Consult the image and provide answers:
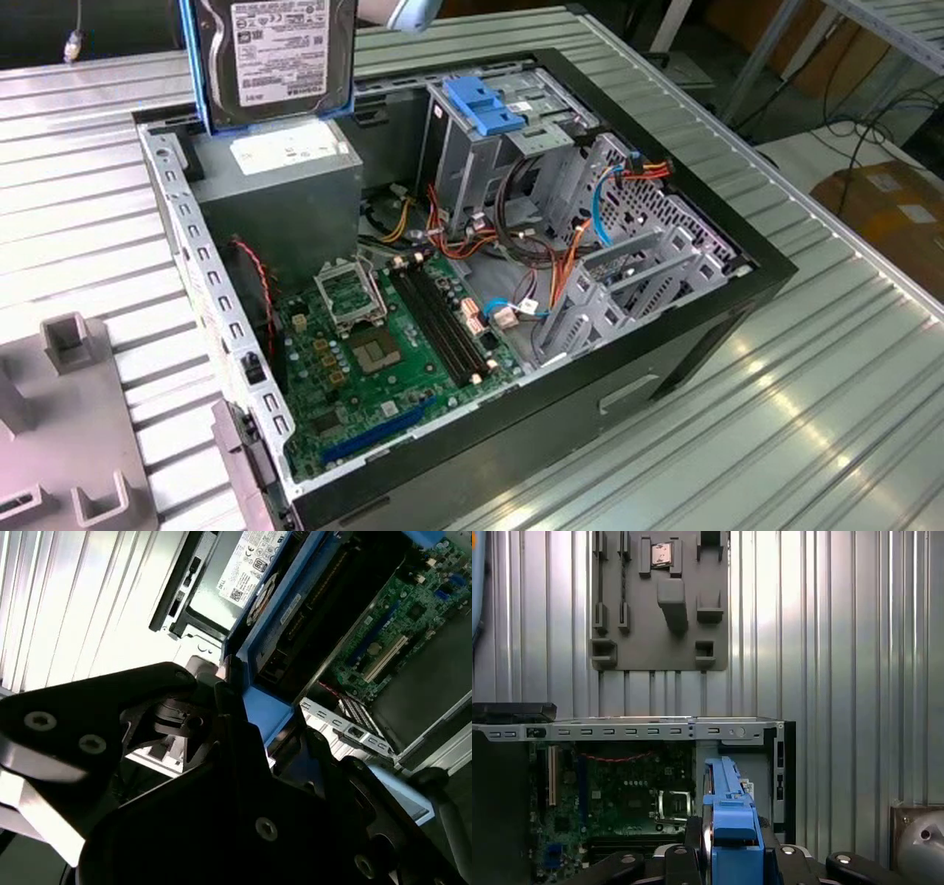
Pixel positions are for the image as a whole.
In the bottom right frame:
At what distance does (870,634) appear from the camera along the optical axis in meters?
0.487

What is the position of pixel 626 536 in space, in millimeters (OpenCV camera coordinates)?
(-119, -251, 445)

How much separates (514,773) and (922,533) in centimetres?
72.0

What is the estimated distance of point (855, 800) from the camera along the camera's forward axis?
48.6cm

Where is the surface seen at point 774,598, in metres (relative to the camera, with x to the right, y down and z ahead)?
(0.106, -0.174, 0.483)

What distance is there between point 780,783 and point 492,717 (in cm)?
30.6

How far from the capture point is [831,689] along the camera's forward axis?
0.485 meters

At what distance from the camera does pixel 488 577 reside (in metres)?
0.470

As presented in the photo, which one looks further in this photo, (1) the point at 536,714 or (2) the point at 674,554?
(2) the point at 674,554

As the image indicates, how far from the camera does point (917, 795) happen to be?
1.604 feet

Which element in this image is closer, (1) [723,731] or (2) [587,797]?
(1) [723,731]

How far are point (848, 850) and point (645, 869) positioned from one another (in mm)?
488

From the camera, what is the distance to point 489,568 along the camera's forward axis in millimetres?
470

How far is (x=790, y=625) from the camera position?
0.483 meters

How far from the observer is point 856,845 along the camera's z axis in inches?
19.15

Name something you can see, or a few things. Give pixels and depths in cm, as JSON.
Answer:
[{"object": "grey fixture plate", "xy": [640, 638], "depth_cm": 46.9}]

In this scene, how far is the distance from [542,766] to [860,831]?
1.665 ft
